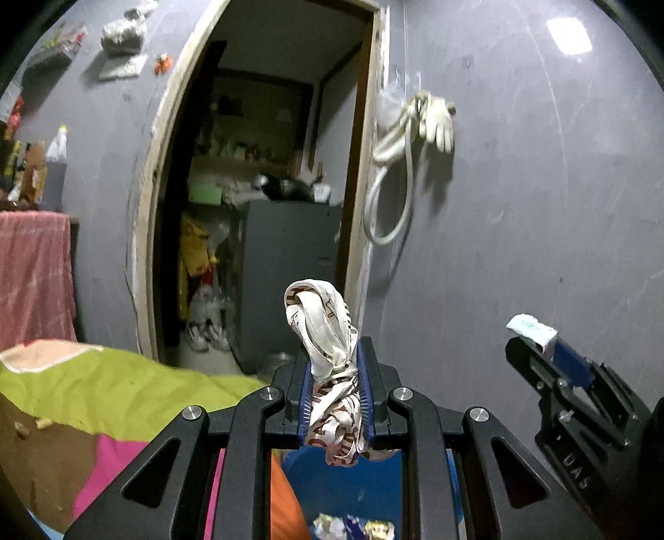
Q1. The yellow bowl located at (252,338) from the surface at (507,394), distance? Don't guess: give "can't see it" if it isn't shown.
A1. can't see it

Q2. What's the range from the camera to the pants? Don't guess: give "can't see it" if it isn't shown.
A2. can't see it

Q3. Give a pixel on a blue bin, and its distance along the optical axis in meters. Don't guess: give "can't see it" if it isn't shown.
A3. (332,486), 0.364 m

Q4. What distance separates the crumpled white-and-brown wrapper from the camera? Don't guess: give "can't see it" if it isn't shown.
A4. That's 0.103 m.

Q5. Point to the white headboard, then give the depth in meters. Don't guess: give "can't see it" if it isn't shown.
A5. can't see it

